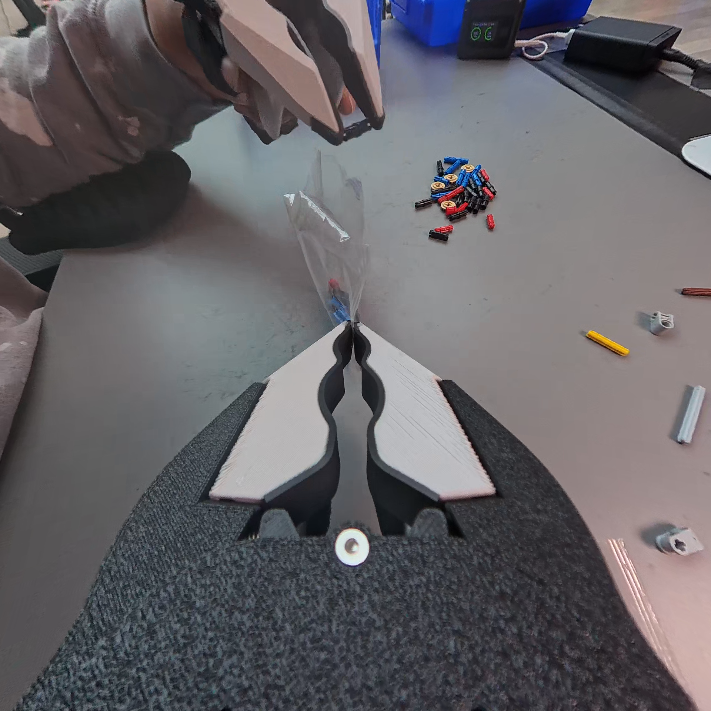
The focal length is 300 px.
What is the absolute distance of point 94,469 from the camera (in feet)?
0.573

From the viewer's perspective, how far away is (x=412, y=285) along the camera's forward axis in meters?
0.227

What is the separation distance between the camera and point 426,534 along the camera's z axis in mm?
57

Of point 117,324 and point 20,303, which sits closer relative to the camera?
point 117,324

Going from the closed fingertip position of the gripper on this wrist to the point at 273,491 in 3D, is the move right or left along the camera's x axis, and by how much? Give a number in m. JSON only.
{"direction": "left", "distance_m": 0.018}

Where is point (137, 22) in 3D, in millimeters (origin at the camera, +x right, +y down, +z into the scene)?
(-141, -216, 193)

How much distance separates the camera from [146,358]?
21.1 centimetres

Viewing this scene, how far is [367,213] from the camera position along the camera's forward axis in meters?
0.274

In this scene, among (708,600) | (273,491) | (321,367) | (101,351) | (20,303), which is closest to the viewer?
(273,491)

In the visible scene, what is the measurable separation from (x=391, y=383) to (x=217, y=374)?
0.148m

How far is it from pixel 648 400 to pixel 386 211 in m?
0.235

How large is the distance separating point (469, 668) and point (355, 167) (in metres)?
0.365

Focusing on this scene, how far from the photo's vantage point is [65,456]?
179 millimetres

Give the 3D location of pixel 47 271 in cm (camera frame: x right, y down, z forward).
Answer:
(-35.0, -9.5, 33.9)

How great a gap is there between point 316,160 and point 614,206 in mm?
284

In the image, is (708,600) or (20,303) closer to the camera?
(708,600)

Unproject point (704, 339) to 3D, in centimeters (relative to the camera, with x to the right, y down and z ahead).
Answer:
(21.8, -1.0, 18.7)

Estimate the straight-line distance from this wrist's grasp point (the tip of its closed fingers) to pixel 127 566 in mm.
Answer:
120

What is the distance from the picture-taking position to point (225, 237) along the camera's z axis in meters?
0.272

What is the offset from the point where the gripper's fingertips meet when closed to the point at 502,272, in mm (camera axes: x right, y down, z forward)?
(112, -49, 75)

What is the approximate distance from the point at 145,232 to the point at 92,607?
310mm

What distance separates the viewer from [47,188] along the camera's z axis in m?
0.273

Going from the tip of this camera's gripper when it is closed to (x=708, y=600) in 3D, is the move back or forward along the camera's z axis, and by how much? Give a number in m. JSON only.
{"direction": "back", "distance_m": 0.026}

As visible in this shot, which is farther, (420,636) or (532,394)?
(532,394)

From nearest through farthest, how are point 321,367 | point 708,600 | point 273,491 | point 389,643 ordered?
point 389,643
point 273,491
point 321,367
point 708,600

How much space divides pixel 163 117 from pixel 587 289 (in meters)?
0.359

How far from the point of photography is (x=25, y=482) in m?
0.173
